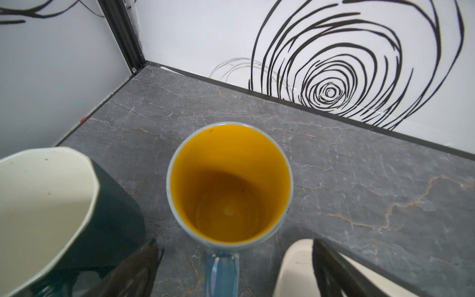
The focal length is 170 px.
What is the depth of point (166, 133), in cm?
26.9
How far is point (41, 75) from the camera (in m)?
0.256
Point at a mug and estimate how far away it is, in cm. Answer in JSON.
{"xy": [93, 227], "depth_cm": 9.7}
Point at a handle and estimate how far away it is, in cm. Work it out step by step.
Pixel: (221, 276)
Edge pixels: (205, 274), (238, 274)
Size in pixels = 238 - 205 = 33 px
Real size ≈ 1.9 cm
Depth = focal length × real size / size in pixels = 170 × 1.9 / 33 = 9.8 cm
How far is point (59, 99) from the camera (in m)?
0.284
